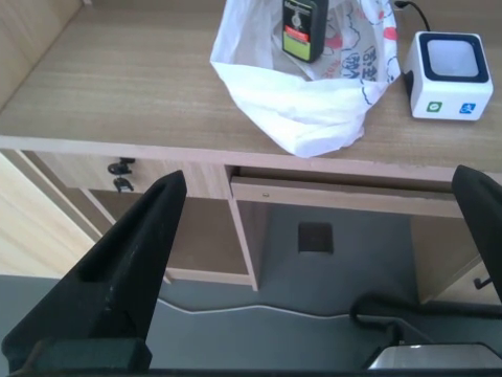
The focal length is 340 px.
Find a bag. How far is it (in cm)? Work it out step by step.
Position in the image: (307, 101)
Edges: (221, 78), (396, 78)
Size in the image = 396 - 221 = 175 px
Actual size ≈ 22.1 cm
Distance from the camera = focal length * actual size / size in the image = 340 * 22.1 / 175 = 42.9 cm
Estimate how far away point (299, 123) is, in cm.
42.5
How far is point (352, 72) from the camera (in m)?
0.528
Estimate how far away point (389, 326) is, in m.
1.022
